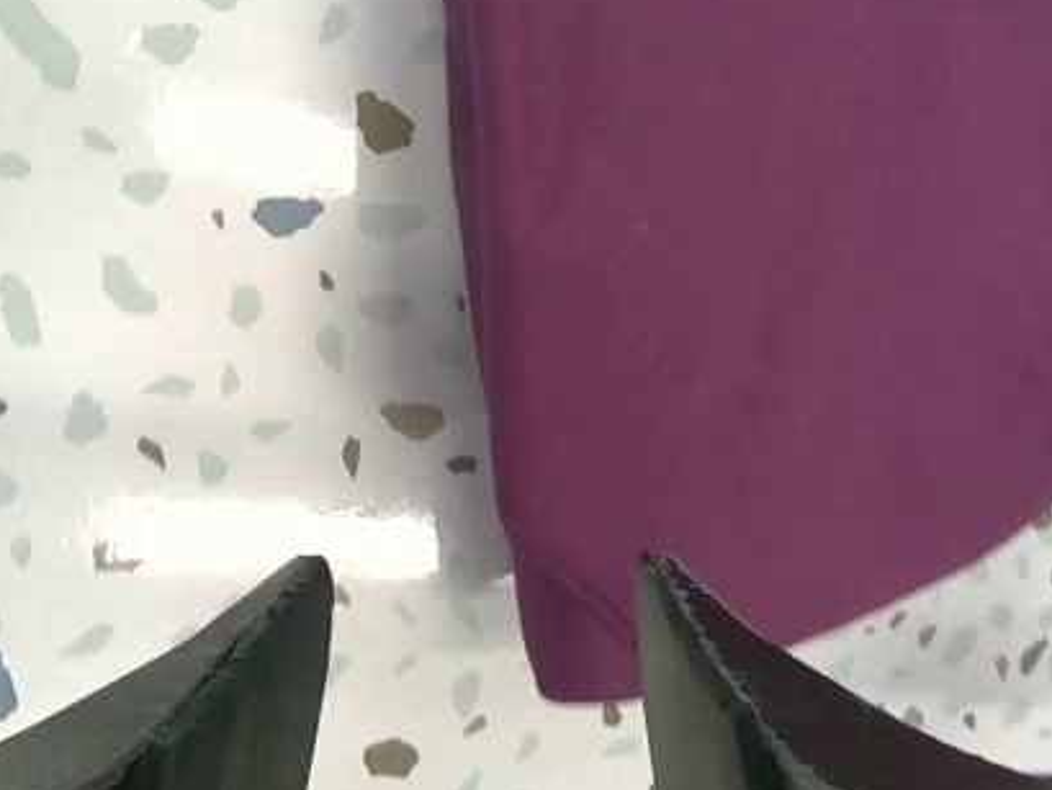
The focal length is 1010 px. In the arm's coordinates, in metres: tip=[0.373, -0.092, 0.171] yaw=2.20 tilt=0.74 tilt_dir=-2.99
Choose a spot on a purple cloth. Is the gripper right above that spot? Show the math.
Purple cloth: pixel (865, 199)
Going straight down, the gripper lands at: (289, 385)
Error right in the image: about 0.157 m
Error up in the image: about 0.054 m
Image right, in the arm's axes = (cos(yaw), sin(yaw)) = (cos(2.20), sin(2.20)) = (-0.589, 0.808)
Image up, in the arm's axes = (-sin(yaw), cos(yaw)) = (-0.808, -0.589)
Move = error right * image right + error up * image up = 0.157 * (-0.589, 0.808) + 0.054 * (-0.808, -0.589) = (-0.136, 0.095) m
New position = tip + move = (0.373, -0.092) + (-0.136, 0.095) = (0.237, 0.003) m
Length of the move = sqrt((-0.136)^2 + 0.095^2) = 0.166 m
Lined up (within 0.02 m)? 0.166 >= 0.02, so no
